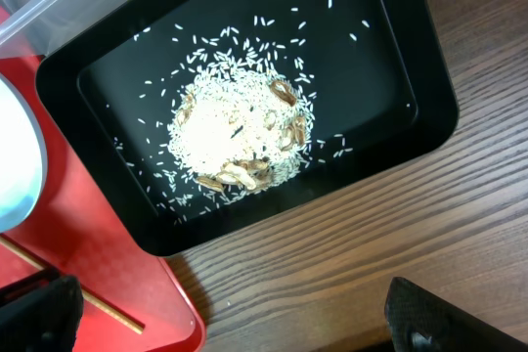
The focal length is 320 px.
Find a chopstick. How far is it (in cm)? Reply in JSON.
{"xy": [101, 304], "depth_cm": 35.9}
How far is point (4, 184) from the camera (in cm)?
31.7
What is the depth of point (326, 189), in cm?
25.4
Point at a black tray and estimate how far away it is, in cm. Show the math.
Location: (385, 103)
Opposite edges: (79, 156), (429, 18)
Span in the image = √((429 - 79)² + (156 - 18)²) = 376 px
True span ≈ 27.0 cm
Depth = focal length · true span / span in the image = 320 · 27.0 / 376 = 23.0 cm
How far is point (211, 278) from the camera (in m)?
0.335
